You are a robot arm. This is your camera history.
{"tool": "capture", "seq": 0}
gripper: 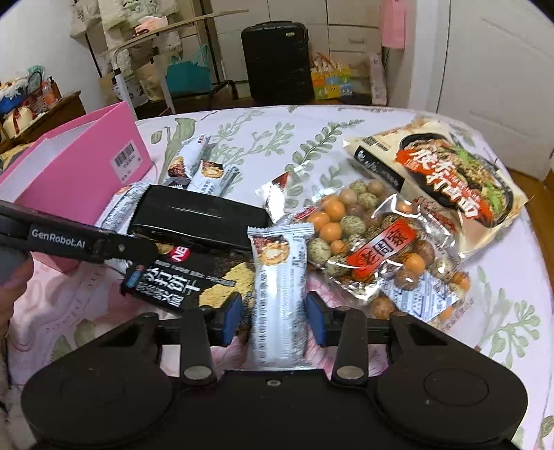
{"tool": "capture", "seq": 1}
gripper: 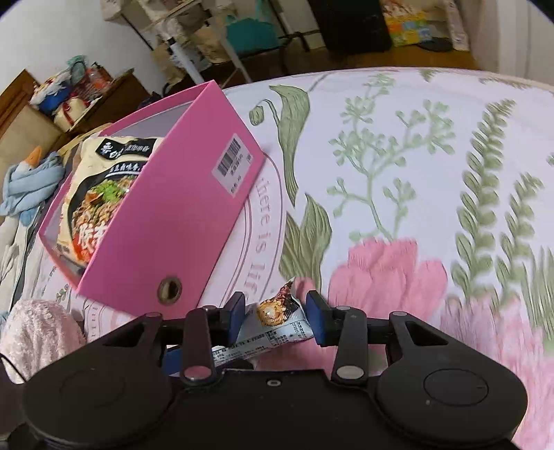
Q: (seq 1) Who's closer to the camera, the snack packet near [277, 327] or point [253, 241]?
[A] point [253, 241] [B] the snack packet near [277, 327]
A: B
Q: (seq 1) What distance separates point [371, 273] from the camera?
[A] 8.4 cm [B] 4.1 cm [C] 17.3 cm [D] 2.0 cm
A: C
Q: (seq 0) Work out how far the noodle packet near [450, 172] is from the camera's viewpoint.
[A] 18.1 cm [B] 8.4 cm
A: A
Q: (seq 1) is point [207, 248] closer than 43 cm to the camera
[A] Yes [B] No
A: A
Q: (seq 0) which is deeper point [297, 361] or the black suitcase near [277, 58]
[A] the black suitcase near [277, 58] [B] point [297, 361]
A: A
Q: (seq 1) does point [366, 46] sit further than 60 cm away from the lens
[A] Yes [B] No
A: A
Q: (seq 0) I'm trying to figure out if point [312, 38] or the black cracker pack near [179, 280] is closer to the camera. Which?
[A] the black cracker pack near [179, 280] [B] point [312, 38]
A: A
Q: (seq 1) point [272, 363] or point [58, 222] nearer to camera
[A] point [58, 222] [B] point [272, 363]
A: B
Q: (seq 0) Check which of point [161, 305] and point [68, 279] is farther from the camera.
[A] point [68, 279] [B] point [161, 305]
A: A
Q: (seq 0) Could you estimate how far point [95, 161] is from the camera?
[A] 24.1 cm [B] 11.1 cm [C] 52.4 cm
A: A
